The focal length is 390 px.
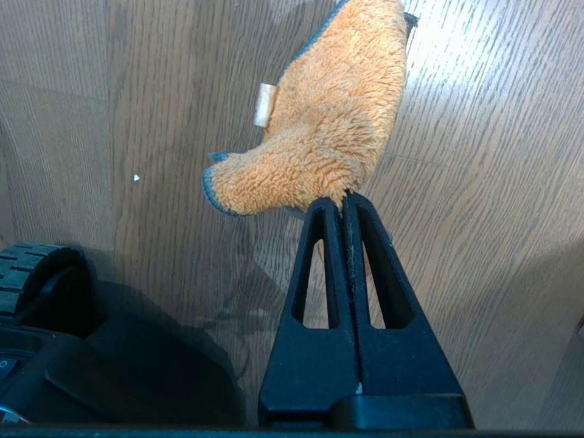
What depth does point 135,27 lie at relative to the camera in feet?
1.414

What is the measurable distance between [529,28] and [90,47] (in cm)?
47.3

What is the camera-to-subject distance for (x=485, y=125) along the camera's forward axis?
0.440 metres

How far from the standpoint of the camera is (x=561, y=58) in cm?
40.4

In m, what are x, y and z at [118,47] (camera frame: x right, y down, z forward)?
(-0.191, -0.190, 0.442)

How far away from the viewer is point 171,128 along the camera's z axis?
47.7cm

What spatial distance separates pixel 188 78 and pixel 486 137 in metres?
0.348

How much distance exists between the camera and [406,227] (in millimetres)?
506

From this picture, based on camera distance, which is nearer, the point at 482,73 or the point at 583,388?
the point at 482,73

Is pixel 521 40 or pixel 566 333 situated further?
pixel 566 333

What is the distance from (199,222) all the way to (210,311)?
0.150m

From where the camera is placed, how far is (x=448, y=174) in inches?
18.47

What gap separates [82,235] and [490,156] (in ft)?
1.786

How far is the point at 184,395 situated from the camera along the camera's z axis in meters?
0.514

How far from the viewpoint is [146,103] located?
0.466m

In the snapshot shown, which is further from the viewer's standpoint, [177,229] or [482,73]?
[177,229]

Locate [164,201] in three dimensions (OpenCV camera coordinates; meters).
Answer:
(-0.166, -0.023, 0.520)
